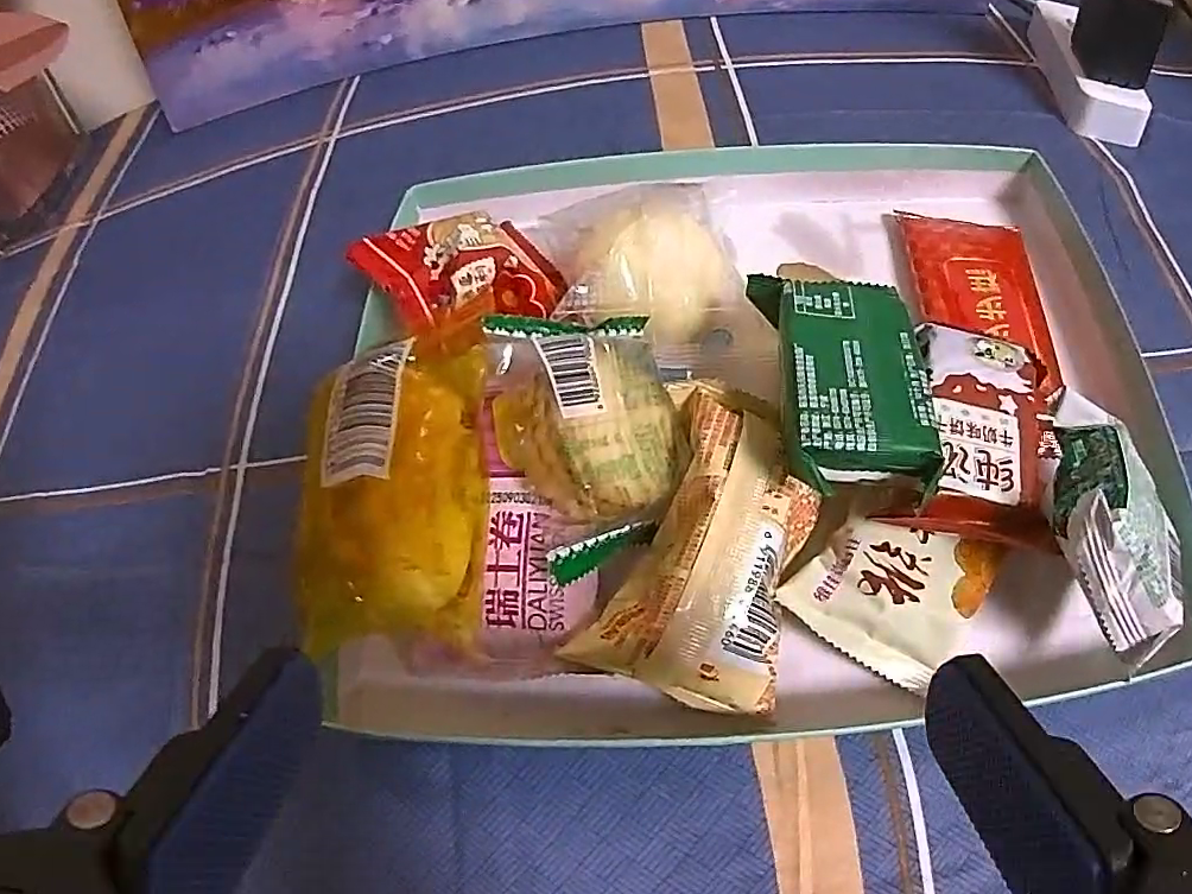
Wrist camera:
If the yellow packet near <390, 545> and the charger block near <1102, 111> were packed in a box in reverse order from how the photo shows them, which side would the yellow packet near <390, 545> be on, right or left? Right
Could the gripper sweep through the whole left half of the photo and hit the charger block near <1102, 111>? No
Suppose a radar at the camera lens pinged once. Would the echo off the yellow packet near <390, 545> arrive before the echo off the charger block near <1102, 111>? Yes
Suppose a sound pulse were emitted from the camera. Which would it hit later, the yellow packet near <390, 545> or the charger block near <1102, 111>? The charger block
Moving the yellow packet near <390, 545> away from the photo's centre by pulling: which side is the puller on, left or right? Left
